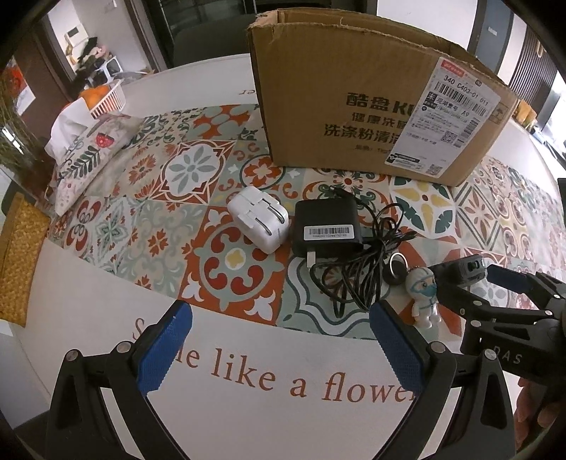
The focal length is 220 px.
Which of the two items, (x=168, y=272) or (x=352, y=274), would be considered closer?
(x=352, y=274)

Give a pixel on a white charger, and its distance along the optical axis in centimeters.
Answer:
(258,219), 15.4 centimeters

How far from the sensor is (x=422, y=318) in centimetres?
14.0

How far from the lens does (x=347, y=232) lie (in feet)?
0.512

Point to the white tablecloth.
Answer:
[247, 383]

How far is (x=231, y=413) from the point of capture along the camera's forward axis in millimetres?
137

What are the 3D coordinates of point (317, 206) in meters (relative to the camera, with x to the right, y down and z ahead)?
(0.029, -0.028, 0.172)

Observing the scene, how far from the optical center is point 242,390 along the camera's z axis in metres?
0.146

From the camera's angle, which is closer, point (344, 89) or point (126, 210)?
point (344, 89)

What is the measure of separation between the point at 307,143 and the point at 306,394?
21.8 centimetres

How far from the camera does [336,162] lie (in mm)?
207

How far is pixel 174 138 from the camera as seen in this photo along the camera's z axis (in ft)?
0.904

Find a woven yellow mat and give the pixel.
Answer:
[17,262]

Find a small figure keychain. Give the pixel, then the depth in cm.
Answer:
(425, 294), 14.0 cm

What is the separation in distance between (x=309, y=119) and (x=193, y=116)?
0.238 meters

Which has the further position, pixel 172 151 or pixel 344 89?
pixel 172 151

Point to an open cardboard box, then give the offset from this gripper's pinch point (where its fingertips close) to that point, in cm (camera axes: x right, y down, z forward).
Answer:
(371,116), offset (7.4, -13.5, 1.5)

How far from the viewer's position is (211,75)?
1.209 ft

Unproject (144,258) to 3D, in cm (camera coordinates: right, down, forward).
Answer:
(-14.5, 1.9, 20.0)

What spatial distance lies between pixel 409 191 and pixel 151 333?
0.254 metres

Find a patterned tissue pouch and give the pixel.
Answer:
(84, 155)

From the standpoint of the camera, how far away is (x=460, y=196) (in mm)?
196
